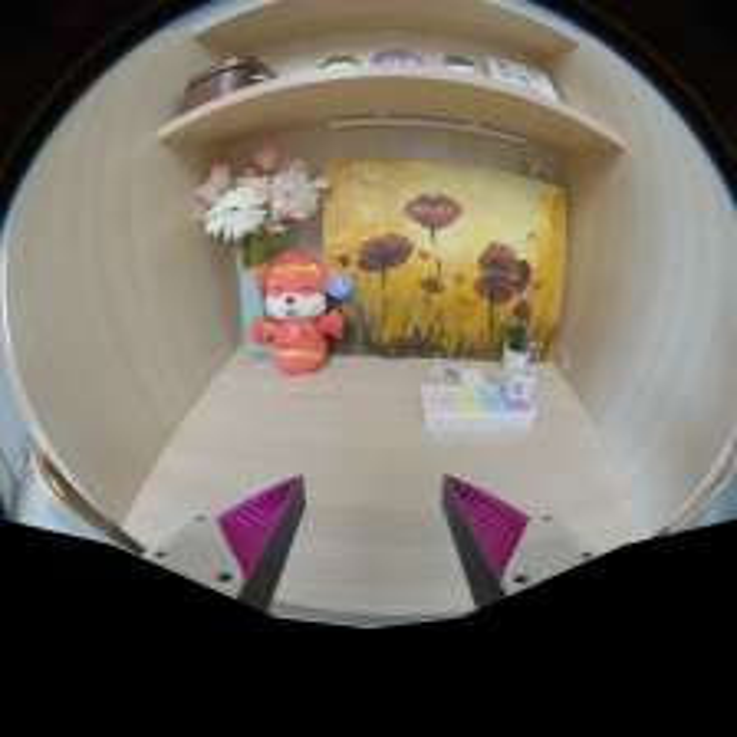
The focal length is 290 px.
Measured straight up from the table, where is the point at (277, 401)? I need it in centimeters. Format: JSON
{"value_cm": 0.0}

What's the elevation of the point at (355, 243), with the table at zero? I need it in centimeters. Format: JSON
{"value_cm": 22.9}

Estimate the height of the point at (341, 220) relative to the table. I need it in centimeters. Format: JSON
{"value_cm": 27.4}

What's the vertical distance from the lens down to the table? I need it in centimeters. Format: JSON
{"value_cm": 31.6}

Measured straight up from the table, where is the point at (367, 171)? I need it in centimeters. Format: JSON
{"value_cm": 37.2}

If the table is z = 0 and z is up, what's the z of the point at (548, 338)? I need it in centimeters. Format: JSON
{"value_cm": 6.1}

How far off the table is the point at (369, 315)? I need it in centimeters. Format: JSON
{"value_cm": 9.1}

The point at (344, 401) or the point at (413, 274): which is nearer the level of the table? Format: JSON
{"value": "point at (344, 401)"}

